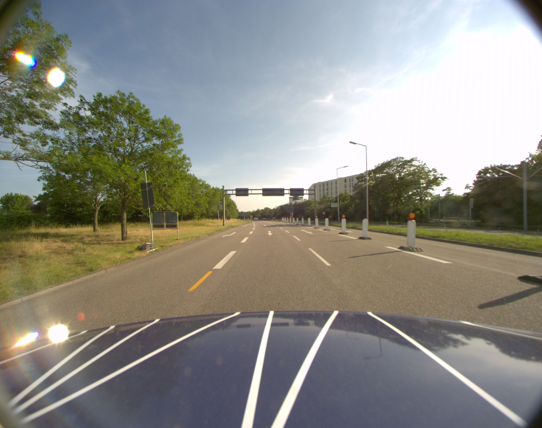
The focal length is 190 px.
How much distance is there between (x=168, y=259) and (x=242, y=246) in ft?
12.9

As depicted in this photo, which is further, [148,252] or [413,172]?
[413,172]

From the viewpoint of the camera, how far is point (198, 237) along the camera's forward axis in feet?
50.6

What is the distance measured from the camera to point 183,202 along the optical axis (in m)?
26.7

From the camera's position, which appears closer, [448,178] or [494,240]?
[494,240]

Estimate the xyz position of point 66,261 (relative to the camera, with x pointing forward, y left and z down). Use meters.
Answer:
(8.14, 8.80, 1.93)

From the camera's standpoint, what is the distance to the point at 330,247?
9.50 metres

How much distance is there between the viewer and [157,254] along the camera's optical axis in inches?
357

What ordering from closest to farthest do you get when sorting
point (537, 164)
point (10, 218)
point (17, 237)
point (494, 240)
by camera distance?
point (494, 240), point (17, 237), point (10, 218), point (537, 164)

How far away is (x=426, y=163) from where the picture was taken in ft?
106

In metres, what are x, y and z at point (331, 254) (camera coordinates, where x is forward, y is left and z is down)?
(8.02, -2.49, 1.60)

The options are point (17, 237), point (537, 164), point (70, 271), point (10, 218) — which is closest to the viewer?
point (70, 271)

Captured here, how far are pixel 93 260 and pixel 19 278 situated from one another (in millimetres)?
1956

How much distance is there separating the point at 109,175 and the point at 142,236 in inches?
384

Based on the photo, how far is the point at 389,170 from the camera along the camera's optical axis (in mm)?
36242

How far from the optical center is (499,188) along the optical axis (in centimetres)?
3369

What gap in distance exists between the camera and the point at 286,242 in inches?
467

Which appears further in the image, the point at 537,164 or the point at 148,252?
the point at 537,164

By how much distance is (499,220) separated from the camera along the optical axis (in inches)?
1260

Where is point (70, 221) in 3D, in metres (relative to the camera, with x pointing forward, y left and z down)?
(26.67, 28.30, 0.67)

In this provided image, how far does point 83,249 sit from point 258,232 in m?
12.8

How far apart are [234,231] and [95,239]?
11931mm

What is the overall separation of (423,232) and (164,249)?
54.8ft
